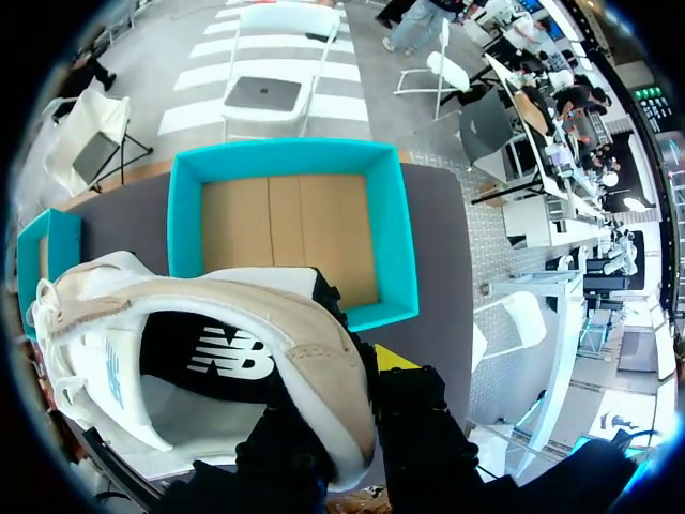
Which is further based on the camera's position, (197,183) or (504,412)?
(504,412)

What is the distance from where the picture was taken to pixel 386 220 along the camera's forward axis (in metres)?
0.42

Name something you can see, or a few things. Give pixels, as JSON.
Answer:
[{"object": "tan shoe", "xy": [284, 322]}]

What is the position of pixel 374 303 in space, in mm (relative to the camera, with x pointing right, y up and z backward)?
(34, -86, -479)

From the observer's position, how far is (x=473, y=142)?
1.02 metres

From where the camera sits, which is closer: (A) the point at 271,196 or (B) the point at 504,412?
(A) the point at 271,196

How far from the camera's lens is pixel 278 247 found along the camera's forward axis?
0.41 m

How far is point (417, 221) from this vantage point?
54.0cm

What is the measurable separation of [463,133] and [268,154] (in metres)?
1.25

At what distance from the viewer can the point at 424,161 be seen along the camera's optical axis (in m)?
1.53

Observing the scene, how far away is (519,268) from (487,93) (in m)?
1.83

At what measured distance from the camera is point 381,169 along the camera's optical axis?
1.329ft

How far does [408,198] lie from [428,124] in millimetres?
1504

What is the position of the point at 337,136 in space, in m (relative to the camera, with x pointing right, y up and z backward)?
(-0.129, 0.805, -1.267)

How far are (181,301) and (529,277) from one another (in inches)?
88.48

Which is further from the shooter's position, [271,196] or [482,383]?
[482,383]

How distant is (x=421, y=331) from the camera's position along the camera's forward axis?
1.749ft

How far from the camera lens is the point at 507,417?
2.00 m
